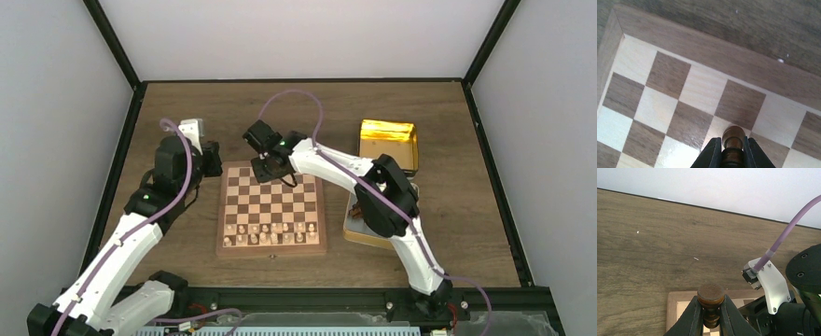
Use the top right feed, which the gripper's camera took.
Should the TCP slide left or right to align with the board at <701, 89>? left
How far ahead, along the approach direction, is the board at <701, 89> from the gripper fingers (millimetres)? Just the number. 41
